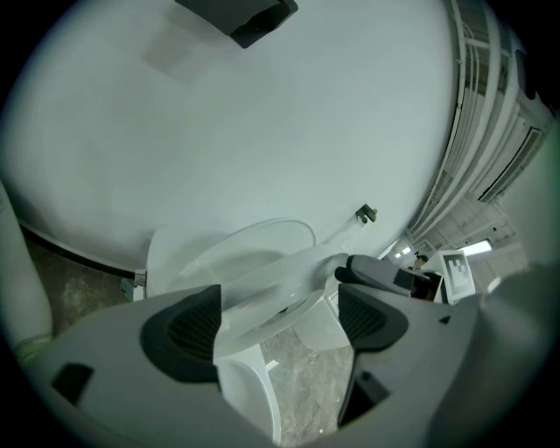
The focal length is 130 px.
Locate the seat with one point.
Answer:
(281,278)

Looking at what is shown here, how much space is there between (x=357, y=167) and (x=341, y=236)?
0.618 m

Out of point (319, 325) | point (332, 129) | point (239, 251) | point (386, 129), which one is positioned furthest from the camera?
point (319, 325)

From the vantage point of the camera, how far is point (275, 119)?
29.1 cm

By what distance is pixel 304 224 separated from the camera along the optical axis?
8.59 inches

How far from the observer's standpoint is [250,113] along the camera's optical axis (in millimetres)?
261

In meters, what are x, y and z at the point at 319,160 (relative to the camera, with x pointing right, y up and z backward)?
(0.144, 0.225, -0.435)

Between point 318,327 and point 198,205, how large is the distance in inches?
46.34

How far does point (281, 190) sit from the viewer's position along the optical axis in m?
0.466

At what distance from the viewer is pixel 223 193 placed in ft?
1.270

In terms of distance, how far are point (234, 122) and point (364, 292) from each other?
0.378m

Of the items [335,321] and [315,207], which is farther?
[335,321]

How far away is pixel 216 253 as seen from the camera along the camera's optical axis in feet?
0.497

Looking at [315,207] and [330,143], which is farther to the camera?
[315,207]

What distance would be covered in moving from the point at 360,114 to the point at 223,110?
44.5 centimetres

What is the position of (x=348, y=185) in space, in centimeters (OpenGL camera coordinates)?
(34.0, 18.9, -59.2)

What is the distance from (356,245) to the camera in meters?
1.373

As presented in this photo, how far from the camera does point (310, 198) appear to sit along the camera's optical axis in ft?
1.819
